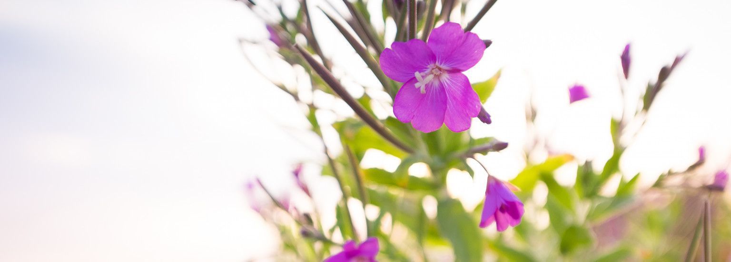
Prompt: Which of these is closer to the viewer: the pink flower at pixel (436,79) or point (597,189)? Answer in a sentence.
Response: Of the pink flower at pixel (436,79) and point (597,189), the shallower in depth is the pink flower at pixel (436,79).

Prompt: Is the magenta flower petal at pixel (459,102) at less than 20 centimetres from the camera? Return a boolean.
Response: true

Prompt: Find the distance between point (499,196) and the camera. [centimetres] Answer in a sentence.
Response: The estimated depth of point (499,196) from the camera is 14.8 centimetres.

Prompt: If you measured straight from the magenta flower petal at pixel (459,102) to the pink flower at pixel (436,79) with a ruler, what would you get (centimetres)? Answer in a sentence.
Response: The magenta flower petal at pixel (459,102) and the pink flower at pixel (436,79) sit about 1.0 centimetres from each other.

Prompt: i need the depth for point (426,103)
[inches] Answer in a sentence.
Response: Seen from the camera, point (426,103) lies at a depth of 5.3 inches.

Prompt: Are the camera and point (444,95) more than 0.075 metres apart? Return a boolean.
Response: true

